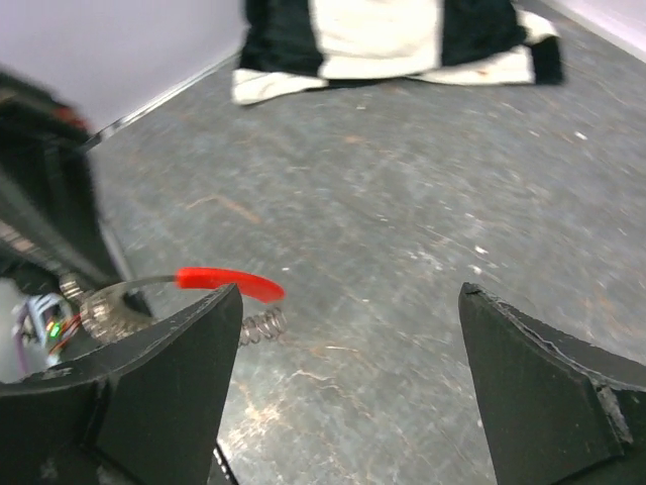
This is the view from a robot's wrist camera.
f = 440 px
In the depth comparison of the surface at column 73, row 445 and the surface at column 23, row 92, the closer one is the surface at column 73, row 445.
The camera's distance to the surface at column 97, row 122 comes out to 75 cm.
Weighing the surface at column 560, row 267 against the surface at column 189, row 389 for camera distance, the nearer is the surface at column 189, row 389.
Relative to the camera, the surface at column 584, row 246 sits at a depth of 46 cm.
The distance separating the surface at column 584, row 246 and the surface at column 560, row 267 is roughly 4 cm.
Along the camera's viewing axis, the surface at column 49, row 304 is 58 cm out.
